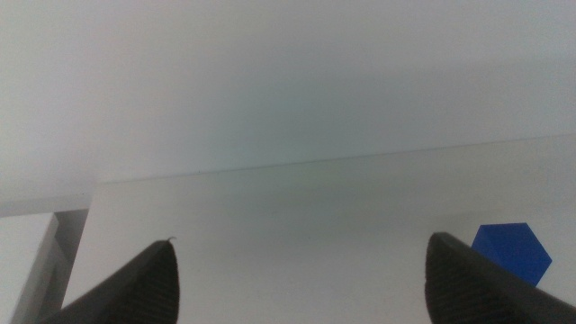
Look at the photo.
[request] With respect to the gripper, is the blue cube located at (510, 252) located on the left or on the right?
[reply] right
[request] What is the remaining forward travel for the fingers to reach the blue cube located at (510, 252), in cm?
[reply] 25.4
